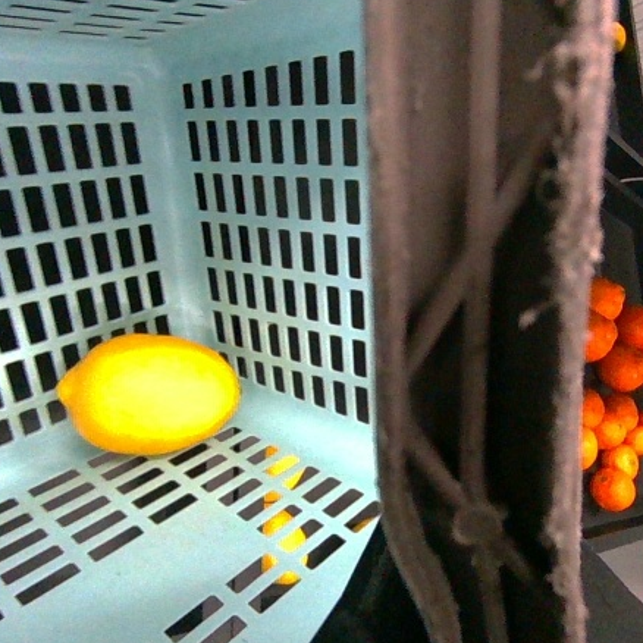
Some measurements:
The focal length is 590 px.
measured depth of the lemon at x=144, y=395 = 11.3 inches
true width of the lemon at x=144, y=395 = 2.3 inches
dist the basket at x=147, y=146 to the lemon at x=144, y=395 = 5.2 inches
